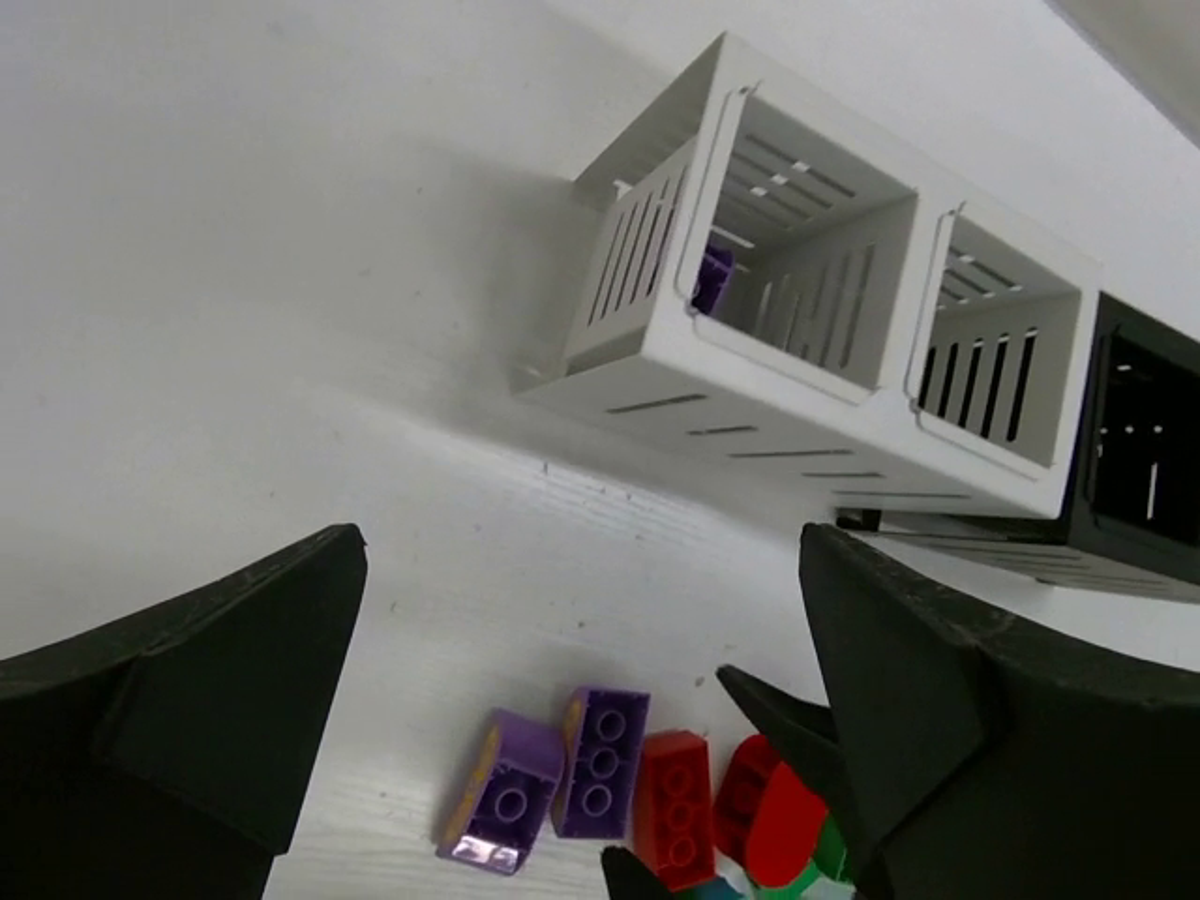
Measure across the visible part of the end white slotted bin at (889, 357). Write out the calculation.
Real span ≈ 20.4 cm
Edges: (605, 210), (1085, 372)
Span in pixels = sqrt((1085 - 605)^2 + (372 - 210)^2) = 507 px
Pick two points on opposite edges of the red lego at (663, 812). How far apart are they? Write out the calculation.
Real span ≈ 3.6 cm
Edges: (634, 814), (711, 809)
Span in pixels = sqrt((711 - 634)^2 + (814 - 809)^2) = 77 px
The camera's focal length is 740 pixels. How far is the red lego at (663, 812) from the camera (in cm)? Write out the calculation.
Distance = focal length * real span / span in pixels = 740 * 3.6 / 77 = 34.6 cm
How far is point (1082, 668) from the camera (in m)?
0.074
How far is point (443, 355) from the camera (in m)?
0.315
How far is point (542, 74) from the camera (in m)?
0.338
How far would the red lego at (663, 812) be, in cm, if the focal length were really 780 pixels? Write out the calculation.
Distance = focal length * real span / span in pixels = 780 * 3.6 / 77 = 36.5 cm
